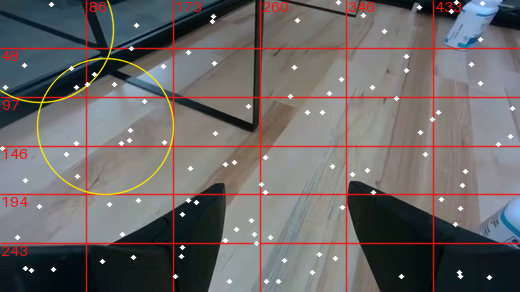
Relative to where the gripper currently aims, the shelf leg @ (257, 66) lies 0.014 m left and 0.046 m up.
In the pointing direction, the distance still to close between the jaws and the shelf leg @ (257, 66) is 0.132 m.
